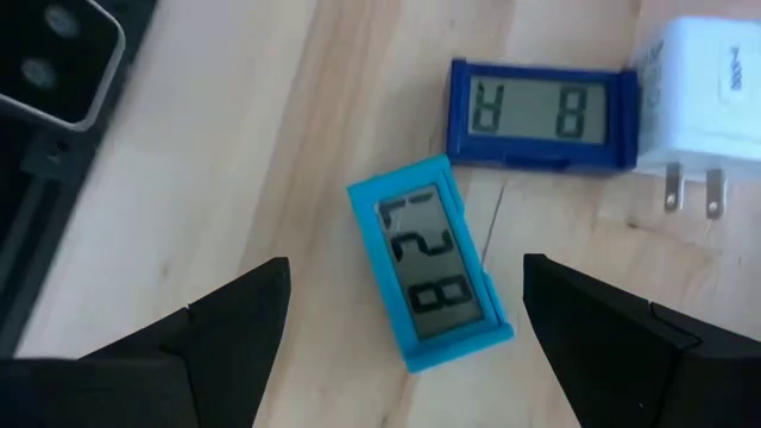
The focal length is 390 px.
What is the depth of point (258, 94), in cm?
15.1
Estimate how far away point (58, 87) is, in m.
0.125
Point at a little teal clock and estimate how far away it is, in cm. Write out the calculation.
Pixel: (447, 316)
Edges: (397, 172), (461, 354)
Size in the image = √((461 - 397)² + (354 - 172)²) = 193 px
Actual size ≈ 6.1 cm
Distance from the camera = focal length × actual size / size in the image = 390 × 6.1 / 193 = 12.3 cm
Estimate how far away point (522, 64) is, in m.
0.146
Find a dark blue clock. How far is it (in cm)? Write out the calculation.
Pixel: (545, 119)
Edges: (449, 111), (637, 123)
Size in the image = √((637 - 449)² + (123 - 111)²) = 188 px
Actual size ≈ 6.2 cm
Distance from the camera = focal length × actual size / size in the image = 390 × 6.2 / 188 = 12.9 cm
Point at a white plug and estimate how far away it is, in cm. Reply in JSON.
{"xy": [698, 64], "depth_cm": 11.6}
